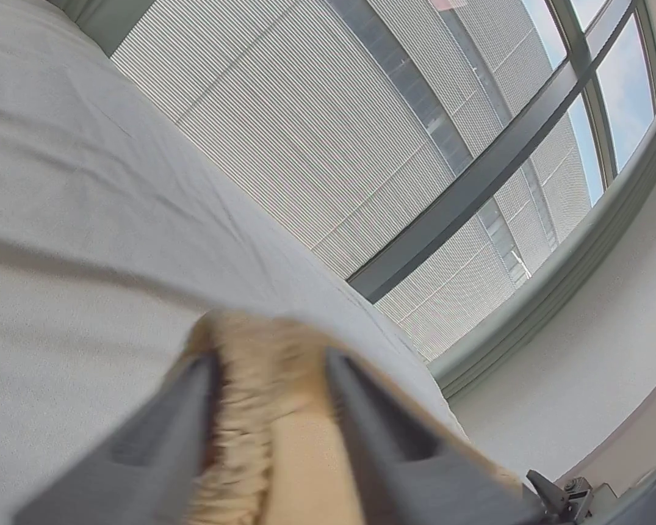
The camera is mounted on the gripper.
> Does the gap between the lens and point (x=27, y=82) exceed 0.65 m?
Nope.
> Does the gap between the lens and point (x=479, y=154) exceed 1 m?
Yep.
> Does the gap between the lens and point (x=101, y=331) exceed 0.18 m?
Yep.
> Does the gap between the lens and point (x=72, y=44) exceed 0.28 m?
Yep.
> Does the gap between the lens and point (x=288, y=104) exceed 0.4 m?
Yep.
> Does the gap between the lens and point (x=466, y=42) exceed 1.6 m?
Nope.
